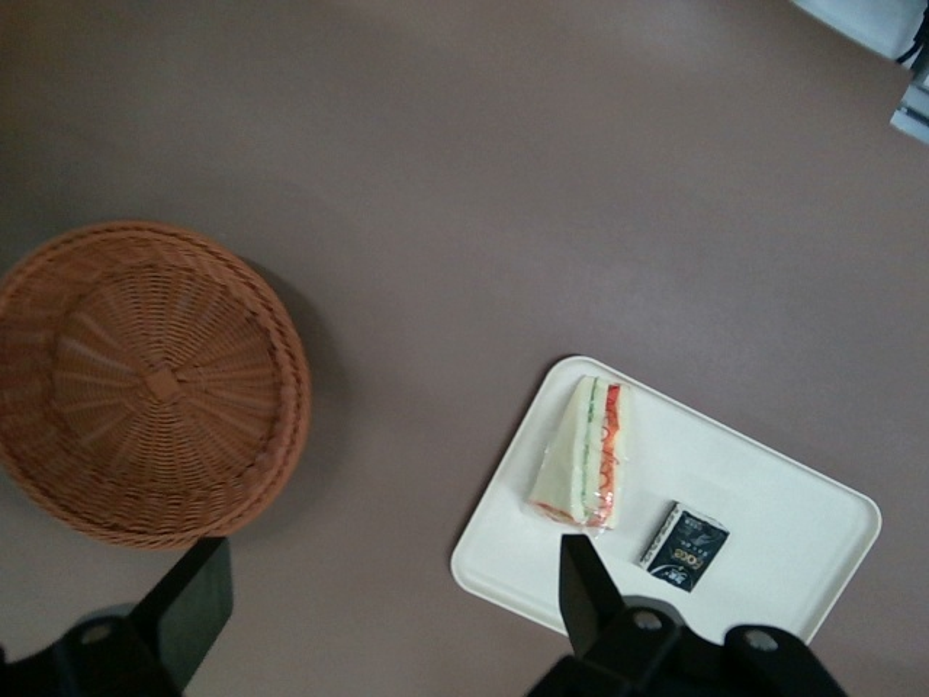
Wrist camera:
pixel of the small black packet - column 685, row 542
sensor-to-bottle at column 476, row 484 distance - Not in frame.
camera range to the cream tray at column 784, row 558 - 572mm.
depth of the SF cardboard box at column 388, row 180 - Not found.
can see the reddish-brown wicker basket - Y.
